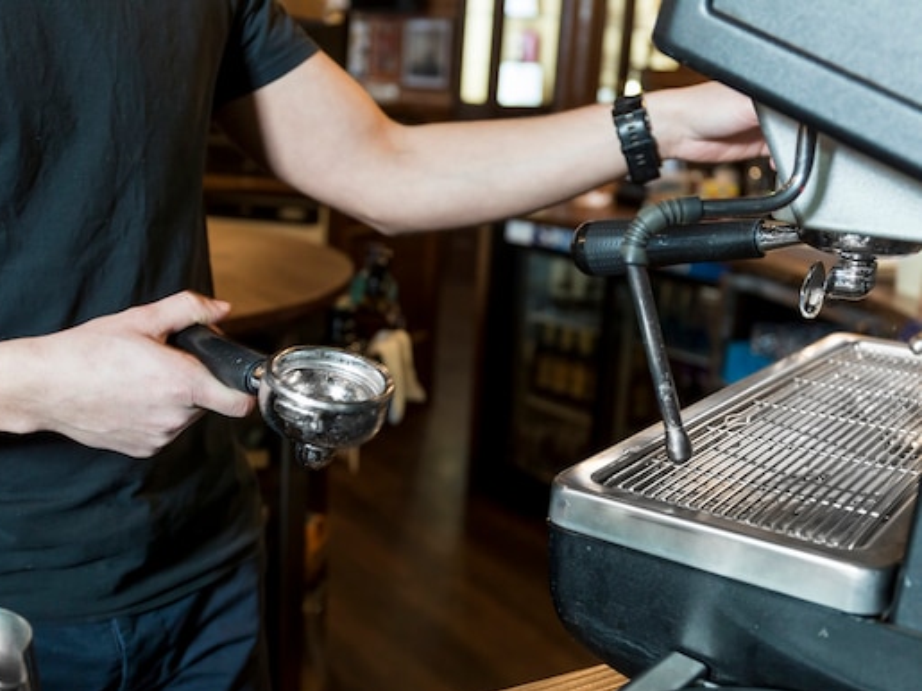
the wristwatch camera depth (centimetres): 126
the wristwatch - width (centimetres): 2
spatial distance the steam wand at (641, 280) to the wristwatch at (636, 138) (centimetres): 37
